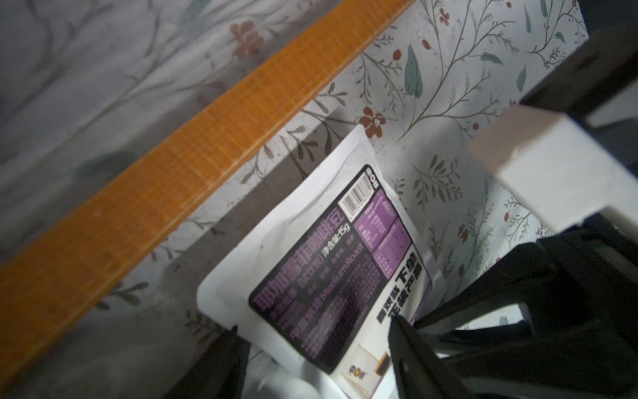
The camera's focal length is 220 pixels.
Tell me the distance between the camera and the bottom rail at 193,162.
About 7.1cm.
I'd like the distance from the camera to the surface at 388,224.
About 13.2cm.
Which one is closer up, the surface at 457,80 or the surface at 187,38?
The surface at 187,38.
